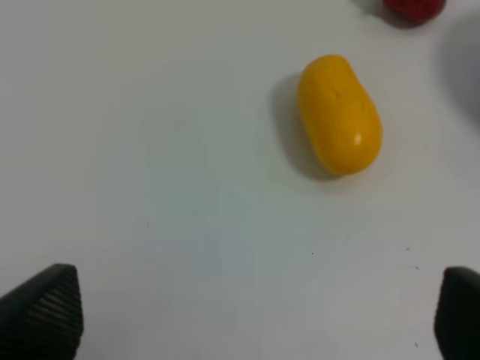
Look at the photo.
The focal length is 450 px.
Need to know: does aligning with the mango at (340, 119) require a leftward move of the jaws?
no
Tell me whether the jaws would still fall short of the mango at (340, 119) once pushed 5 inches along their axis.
yes
